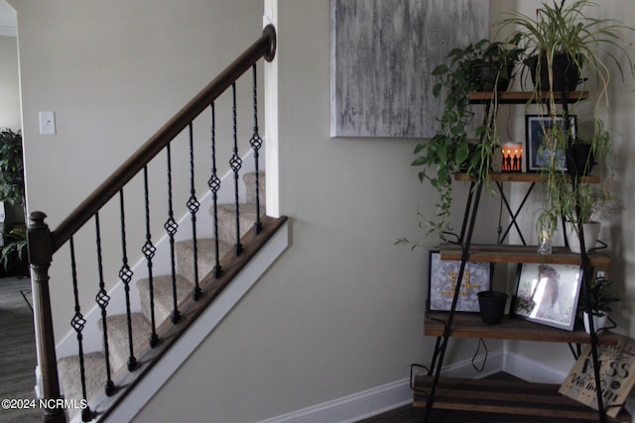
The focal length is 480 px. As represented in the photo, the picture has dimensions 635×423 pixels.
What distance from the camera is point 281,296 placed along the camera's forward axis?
208 cm

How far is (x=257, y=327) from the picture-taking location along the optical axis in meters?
2.04

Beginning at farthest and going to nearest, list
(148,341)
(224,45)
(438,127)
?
1. (224,45)
2. (438,127)
3. (148,341)

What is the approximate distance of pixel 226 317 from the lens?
1968 mm

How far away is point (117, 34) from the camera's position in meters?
2.69

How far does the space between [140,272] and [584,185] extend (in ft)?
7.84

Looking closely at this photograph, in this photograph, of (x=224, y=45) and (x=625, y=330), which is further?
(x=224, y=45)

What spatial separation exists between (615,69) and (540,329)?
1260mm

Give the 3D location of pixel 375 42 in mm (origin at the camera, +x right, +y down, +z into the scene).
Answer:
(260, -760, 2166)

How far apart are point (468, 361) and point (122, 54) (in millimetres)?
2601

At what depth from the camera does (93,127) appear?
268cm

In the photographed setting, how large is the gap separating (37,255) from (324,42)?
1.39 m

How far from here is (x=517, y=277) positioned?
2.41m

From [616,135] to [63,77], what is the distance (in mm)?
2800

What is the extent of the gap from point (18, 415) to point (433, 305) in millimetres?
2123

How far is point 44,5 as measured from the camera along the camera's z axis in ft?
8.16

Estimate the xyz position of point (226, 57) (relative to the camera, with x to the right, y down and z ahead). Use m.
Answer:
(-0.57, -0.96, 3.03)

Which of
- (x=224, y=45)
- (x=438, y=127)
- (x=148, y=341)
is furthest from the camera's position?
(x=224, y=45)

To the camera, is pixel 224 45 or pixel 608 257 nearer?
pixel 608 257

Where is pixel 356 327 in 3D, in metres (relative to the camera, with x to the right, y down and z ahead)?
(0.19, 0.55, 2.29)

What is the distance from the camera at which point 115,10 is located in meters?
2.67

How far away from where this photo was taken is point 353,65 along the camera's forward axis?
212 cm
